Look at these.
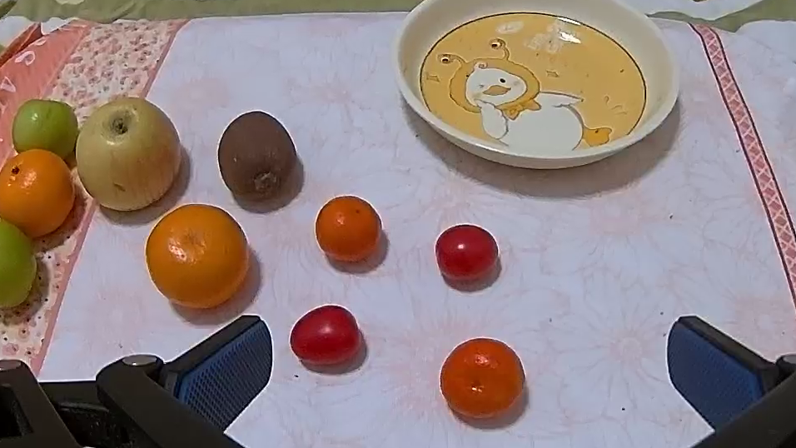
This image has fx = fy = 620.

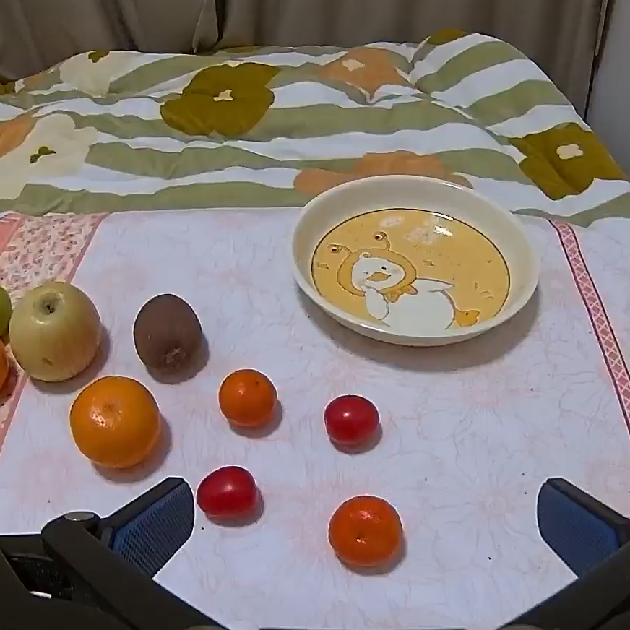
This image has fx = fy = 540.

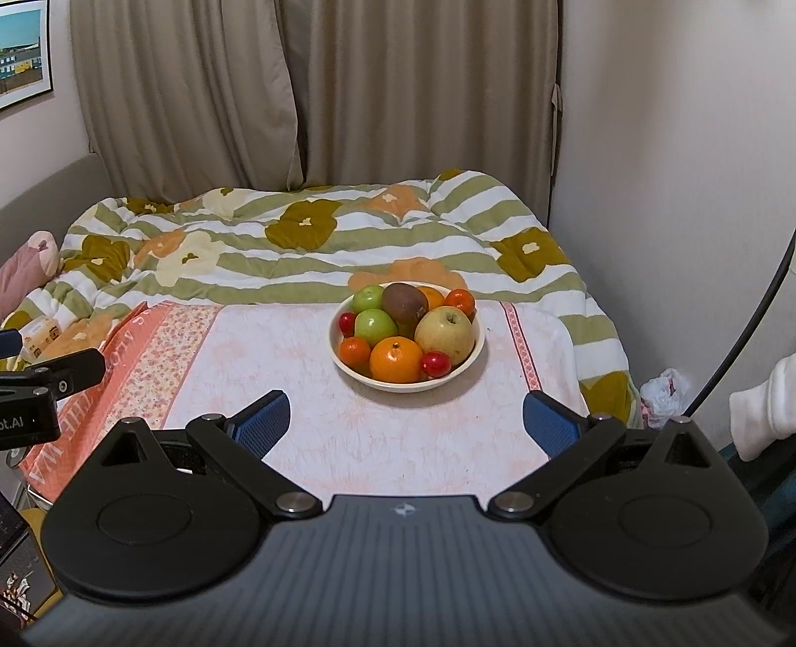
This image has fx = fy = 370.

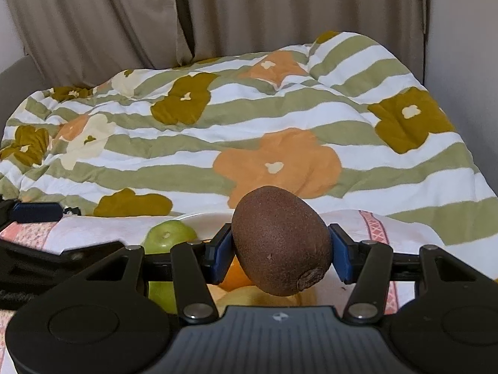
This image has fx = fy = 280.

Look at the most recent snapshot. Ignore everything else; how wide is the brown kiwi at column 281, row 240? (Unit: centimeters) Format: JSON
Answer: {"result_cm": 4.4}
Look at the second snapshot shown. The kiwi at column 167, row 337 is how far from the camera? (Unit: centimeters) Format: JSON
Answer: {"result_cm": 34.8}
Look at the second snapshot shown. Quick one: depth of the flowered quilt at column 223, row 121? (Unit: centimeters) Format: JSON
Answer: {"result_cm": 95.1}
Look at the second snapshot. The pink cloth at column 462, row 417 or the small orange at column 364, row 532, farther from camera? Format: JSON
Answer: {"result": "pink cloth"}
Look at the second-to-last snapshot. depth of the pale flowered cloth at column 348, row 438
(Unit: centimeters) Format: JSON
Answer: {"result_cm": 37.6}
